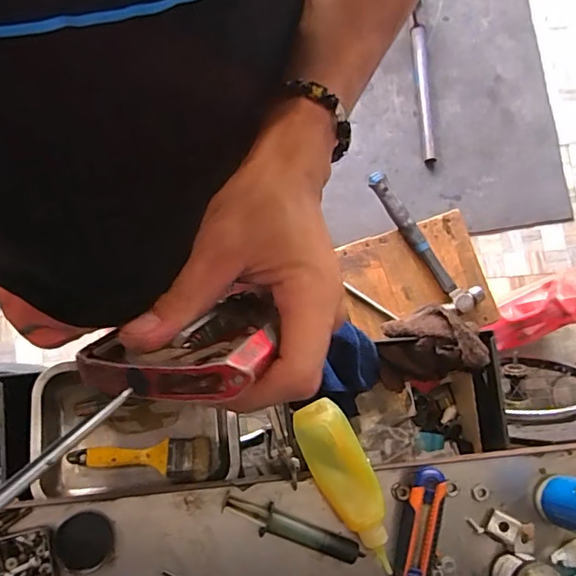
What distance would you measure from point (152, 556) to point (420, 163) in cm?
146.9

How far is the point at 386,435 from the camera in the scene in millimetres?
805

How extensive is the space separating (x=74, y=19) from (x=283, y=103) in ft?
0.418

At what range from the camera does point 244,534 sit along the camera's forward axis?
0.515 meters

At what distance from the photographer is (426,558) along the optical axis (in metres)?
0.511

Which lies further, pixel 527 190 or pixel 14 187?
pixel 527 190

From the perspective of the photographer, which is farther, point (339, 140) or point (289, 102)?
point (339, 140)

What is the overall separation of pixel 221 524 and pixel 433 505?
21.7cm

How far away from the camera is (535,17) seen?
6.398 feet

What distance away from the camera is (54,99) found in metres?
0.351

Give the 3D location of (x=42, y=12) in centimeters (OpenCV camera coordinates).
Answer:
(-8.8, -9.8, 18.5)

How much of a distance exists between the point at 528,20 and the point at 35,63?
195.4cm

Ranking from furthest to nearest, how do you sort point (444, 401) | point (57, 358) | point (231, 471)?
point (57, 358) > point (444, 401) > point (231, 471)

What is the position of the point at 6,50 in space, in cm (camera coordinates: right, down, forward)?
(-18.2, -15.2, 33.1)

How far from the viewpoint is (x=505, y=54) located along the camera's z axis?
180.5 centimetres

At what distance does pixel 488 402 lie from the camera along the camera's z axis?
75.9cm

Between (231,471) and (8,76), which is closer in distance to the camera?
(8,76)

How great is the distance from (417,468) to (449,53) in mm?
1673

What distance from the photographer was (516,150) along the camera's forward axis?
172.6 centimetres

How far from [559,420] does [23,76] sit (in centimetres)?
122.0

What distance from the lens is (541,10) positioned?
1.933 metres

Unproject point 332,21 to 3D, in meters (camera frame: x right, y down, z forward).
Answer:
(0.026, -0.161, 0.329)

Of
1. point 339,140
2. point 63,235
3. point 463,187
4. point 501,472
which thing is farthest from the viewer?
point 463,187
